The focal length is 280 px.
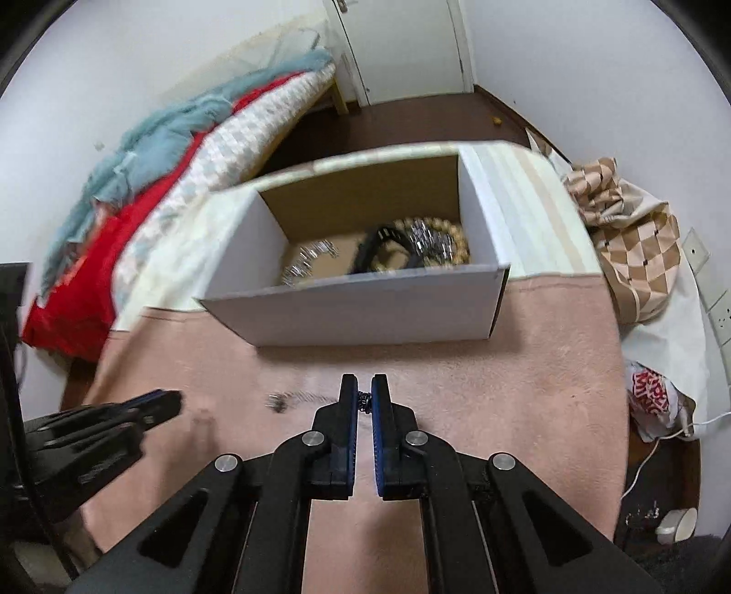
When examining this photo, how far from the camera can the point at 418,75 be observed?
1567mm

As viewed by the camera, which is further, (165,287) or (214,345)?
(165,287)

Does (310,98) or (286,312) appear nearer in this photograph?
(286,312)

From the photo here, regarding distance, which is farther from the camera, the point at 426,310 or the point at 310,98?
the point at 310,98

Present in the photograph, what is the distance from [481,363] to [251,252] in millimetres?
190

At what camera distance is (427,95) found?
171.4 centimetres

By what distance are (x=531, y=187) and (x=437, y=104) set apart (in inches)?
75.24

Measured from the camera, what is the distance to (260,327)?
7.08 inches

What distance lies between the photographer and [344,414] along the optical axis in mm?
84

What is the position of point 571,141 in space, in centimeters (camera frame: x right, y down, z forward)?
(82.4, -67.0, 73.3)

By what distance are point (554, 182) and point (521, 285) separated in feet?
0.48

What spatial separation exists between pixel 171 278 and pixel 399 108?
2.01m

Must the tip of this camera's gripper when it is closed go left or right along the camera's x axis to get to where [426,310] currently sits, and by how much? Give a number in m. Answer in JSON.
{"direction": "right", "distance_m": 0.032}

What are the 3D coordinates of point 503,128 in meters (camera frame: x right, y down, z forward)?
(0.777, -1.007, 1.179)

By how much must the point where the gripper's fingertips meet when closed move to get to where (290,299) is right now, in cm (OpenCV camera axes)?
(-4.0, -4.2, 1.7)

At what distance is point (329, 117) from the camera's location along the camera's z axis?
1.84 meters

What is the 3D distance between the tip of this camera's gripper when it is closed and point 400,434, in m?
0.06

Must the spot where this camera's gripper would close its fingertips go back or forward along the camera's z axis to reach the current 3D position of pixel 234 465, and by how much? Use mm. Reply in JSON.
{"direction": "back", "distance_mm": 73}

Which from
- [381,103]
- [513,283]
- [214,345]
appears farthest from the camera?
[381,103]

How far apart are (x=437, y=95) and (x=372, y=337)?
233.3 cm

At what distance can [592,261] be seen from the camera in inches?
6.89

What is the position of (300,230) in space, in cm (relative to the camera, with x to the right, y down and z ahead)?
(-6.0, -7.6, 25.7)

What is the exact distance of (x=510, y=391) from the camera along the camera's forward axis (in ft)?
0.48

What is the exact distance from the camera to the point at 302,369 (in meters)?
0.19

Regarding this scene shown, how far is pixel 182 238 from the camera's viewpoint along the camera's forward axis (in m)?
0.36

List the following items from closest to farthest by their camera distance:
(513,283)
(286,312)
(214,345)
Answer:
1. (286,312)
2. (513,283)
3. (214,345)

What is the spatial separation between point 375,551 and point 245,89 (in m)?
2.07
